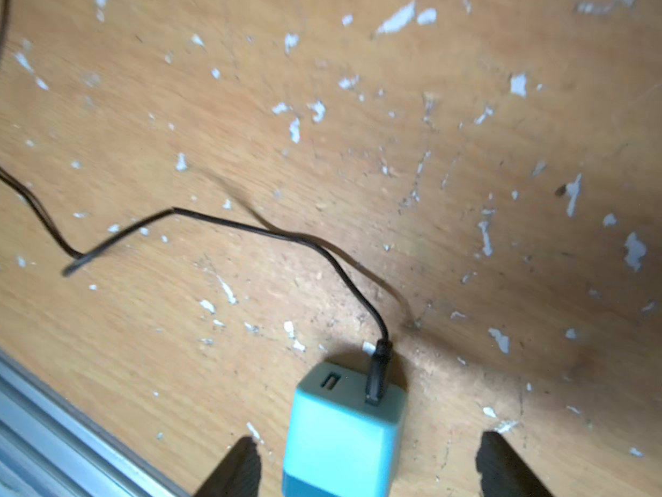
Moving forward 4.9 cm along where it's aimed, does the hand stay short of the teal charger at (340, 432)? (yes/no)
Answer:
No
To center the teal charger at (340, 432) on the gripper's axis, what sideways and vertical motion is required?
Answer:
0.7 cm left, 2.0 cm down
